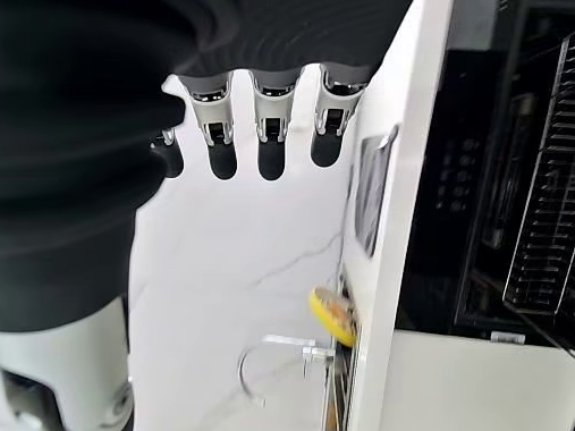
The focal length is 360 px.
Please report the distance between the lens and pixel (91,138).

47 millimeters

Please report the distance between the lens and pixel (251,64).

82 millimeters

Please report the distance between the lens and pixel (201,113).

143 millimeters

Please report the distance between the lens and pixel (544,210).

628 millimeters

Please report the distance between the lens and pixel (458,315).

675 millimeters

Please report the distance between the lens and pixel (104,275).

59 millimeters

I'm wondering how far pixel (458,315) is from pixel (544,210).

227 millimeters

